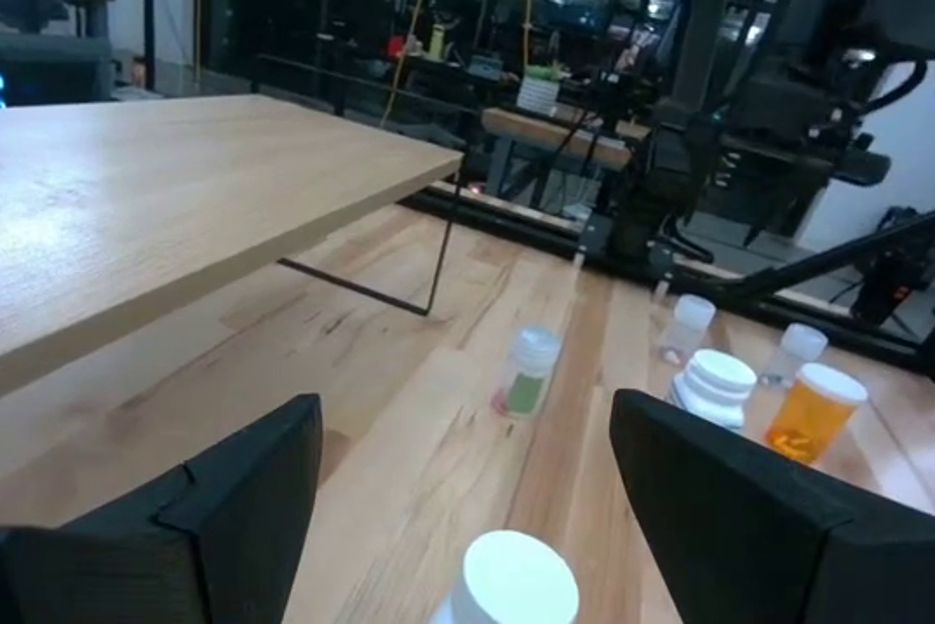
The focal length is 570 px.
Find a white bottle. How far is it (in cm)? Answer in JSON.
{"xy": [801, 347], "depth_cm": 51.9}
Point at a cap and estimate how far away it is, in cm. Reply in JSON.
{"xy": [820, 377], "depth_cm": 41.5}
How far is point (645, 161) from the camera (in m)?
0.645
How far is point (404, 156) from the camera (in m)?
0.397
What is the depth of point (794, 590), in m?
0.061
